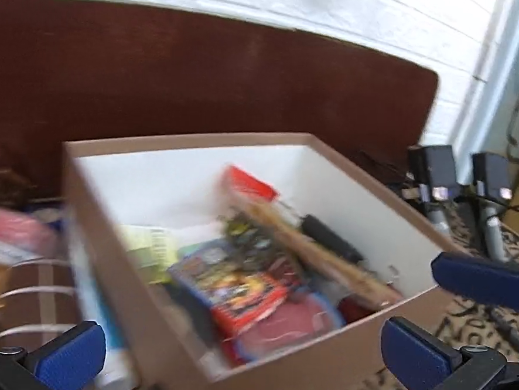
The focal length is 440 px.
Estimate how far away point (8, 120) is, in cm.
38.6
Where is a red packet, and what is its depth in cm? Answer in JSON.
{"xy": [249, 181], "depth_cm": 50.1}
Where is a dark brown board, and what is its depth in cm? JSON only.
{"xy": [111, 71], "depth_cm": 41.9}
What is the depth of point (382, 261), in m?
0.463
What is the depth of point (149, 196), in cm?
44.3
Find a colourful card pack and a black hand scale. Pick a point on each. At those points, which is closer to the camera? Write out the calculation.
Colourful card pack: pixel (234, 282), depth ≈ 37.0 cm
Black hand scale: pixel (328, 234), depth ≈ 47.6 cm
Depths: 37.0 < 47.6
Closer: colourful card pack
